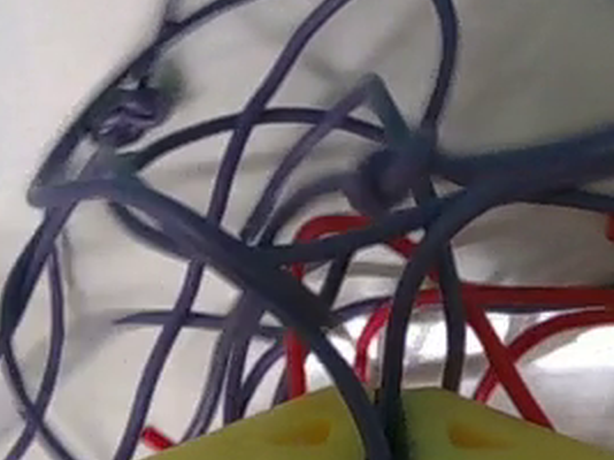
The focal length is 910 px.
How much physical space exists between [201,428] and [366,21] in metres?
0.069

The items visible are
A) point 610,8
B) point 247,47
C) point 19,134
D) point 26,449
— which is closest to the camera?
point 610,8

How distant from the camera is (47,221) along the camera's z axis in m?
0.135

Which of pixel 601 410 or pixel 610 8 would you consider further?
pixel 601 410

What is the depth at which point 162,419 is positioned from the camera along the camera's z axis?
0.473ft

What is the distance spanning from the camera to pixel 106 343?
0.468 ft

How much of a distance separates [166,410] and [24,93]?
0.170 ft

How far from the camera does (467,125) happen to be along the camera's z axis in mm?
100

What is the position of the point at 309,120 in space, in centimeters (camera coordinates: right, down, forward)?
(0.0, -1.3, 10.9)

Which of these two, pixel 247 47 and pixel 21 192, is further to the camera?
pixel 21 192

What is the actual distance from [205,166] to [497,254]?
0.040 metres

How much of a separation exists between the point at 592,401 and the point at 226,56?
6.1 centimetres

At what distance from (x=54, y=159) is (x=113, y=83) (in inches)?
0.69

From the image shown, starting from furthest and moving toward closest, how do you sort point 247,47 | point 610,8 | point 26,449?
point 26,449 → point 247,47 → point 610,8

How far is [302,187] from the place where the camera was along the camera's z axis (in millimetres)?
114

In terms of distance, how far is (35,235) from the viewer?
138 millimetres

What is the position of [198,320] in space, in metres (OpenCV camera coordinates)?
(-0.015, 0.012, 0.132)

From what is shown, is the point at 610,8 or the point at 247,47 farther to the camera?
the point at 247,47

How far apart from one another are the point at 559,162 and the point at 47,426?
10.2 centimetres

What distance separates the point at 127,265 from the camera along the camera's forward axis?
0.437 feet

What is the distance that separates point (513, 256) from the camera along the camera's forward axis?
0.105 metres

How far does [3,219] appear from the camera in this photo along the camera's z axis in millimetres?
141

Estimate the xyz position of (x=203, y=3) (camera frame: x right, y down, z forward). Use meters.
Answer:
(-0.013, -0.028, 0.108)
